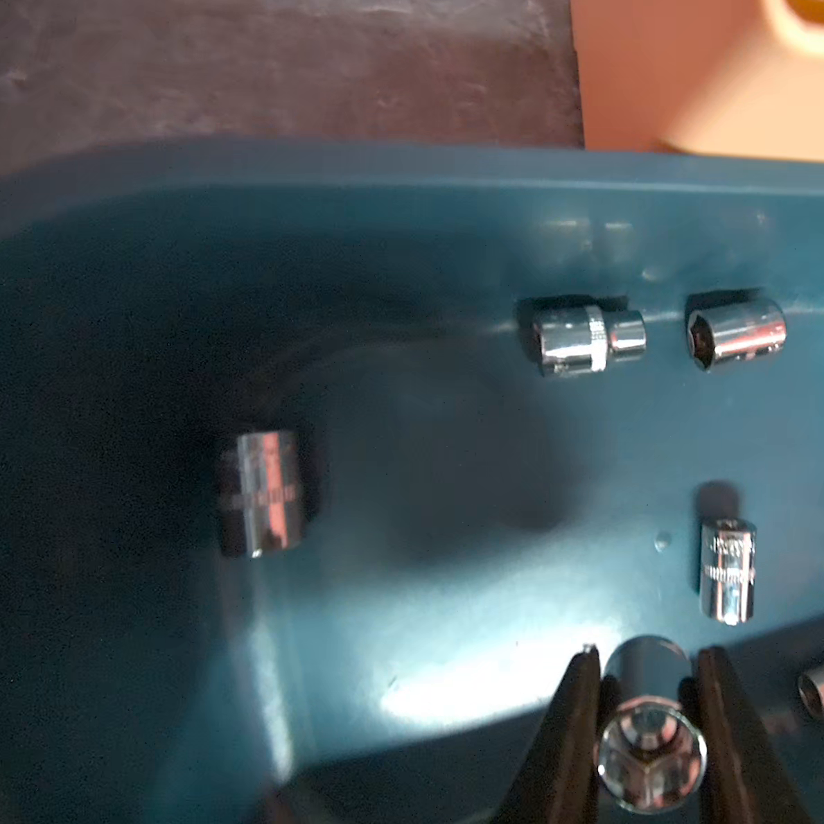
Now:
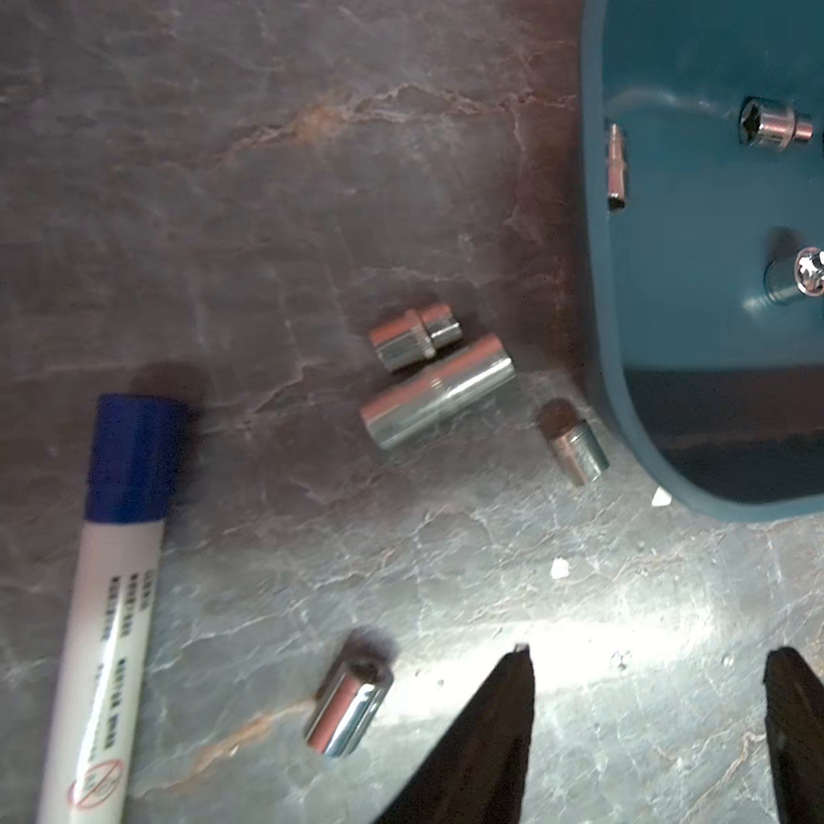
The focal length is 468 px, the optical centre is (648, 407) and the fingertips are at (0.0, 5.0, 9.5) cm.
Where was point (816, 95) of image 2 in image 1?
[658, 279]
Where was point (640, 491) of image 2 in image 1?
out of view
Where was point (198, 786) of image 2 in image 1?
out of view
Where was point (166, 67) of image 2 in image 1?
out of view
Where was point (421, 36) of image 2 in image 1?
out of view
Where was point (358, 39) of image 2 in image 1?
out of view
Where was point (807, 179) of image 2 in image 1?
[656, 394]
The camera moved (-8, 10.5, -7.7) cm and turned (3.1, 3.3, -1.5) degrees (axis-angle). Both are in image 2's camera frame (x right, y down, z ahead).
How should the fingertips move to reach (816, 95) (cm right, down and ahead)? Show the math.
Match in image 1: (658, 279)
Lens distortion: small
With the camera's turn undone = (658, 279) rotated by (-3.1, -3.3, 1.5) degrees = (634, 306)
Shift in y = 306 - 95 = 211 px
Pixels from centre = 306 - 407 = -101 px
Depth = (focal length * move down - pixels from centre * move ahead) / shift = (468 * 10.5 - (-101) * (-7.7)) / 211 = (4914 - 777.7) / 211 = 4136.3 / 211 = 19.6 cm
Right of the camera ≈ 7.0 cm
Down from the camera ≈ -12.3 cm
Offset = (right, down, depth) - fingertips = (7.0, -12.3, 19.6) - (0.0, 5.0, 9.5) = (7.0, -17.3, 10.1) cm
Is that point where the fingertips would close? no
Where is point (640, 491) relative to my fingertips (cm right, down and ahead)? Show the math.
Match in image 1: out of view, so can't triangulate
Depth ≈ 19.2 cm
Right of the camera ≈ -0.4 cm
Down from the camera ≈ 3.2 cm
Offset = (right, down, depth) - fingertips = (-0.4, 3.2, 19.2) - (0.0, 5.0, 9.5) = (-0.4, -1.8, 9.7) cm
Is that point where the fingertips would close? no
